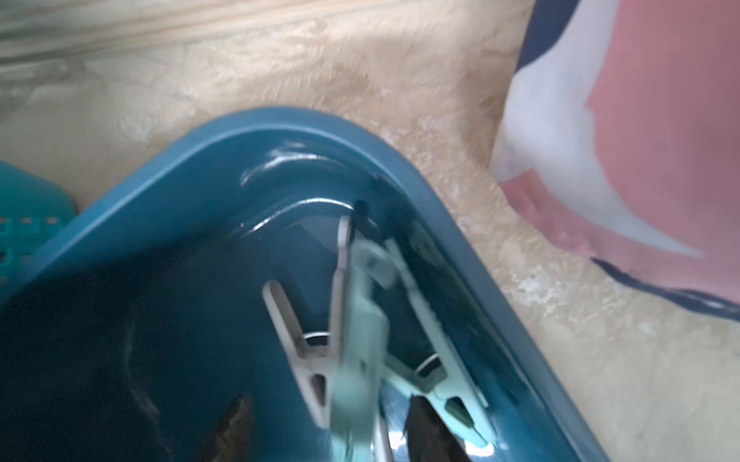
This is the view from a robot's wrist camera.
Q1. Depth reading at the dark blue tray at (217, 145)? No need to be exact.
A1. The dark blue tray at (217, 145) sits about 9 centimetres away.

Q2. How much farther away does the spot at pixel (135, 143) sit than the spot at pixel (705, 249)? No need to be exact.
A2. 8 centimetres farther.

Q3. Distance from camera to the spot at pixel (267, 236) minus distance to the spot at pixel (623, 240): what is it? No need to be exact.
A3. 6 centimetres, approximately.

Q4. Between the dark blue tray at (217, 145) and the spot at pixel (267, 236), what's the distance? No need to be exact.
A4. About 6 centimetres, straight-line.

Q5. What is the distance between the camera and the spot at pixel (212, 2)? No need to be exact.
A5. Somewhere near 13 centimetres.

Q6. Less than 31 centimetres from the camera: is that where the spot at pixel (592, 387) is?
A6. yes

